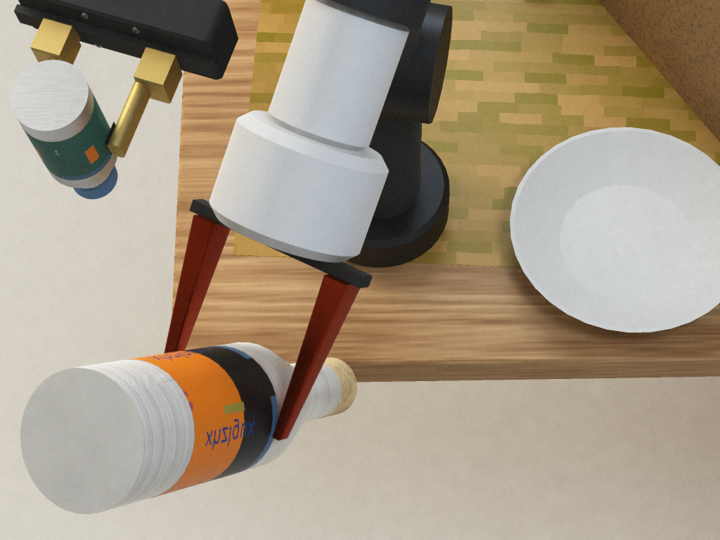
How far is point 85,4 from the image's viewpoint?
1.109 metres

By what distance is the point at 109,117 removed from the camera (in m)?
2.403

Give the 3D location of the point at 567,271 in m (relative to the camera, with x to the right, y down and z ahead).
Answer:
(0.145, 0.001, 1.268)

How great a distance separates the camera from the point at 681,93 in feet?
4.401

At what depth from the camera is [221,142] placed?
1.333 m

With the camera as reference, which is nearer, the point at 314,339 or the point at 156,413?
the point at 156,413

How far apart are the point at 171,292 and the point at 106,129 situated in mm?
1184

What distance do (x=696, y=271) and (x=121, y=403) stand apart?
2.058ft

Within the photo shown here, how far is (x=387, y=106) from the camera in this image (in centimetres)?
111.8

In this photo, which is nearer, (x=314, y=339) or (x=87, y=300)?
(x=314, y=339)

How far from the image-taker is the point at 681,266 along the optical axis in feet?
4.165

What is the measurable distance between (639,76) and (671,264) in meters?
0.164

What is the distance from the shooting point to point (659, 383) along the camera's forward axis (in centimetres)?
219.6

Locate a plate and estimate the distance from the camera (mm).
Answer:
(621, 229), 1285 mm

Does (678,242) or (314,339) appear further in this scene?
(678,242)

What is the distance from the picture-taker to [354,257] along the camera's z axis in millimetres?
1268

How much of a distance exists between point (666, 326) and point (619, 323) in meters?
0.031

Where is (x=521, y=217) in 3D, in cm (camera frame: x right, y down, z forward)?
(11.3, -3.7, 127.2)
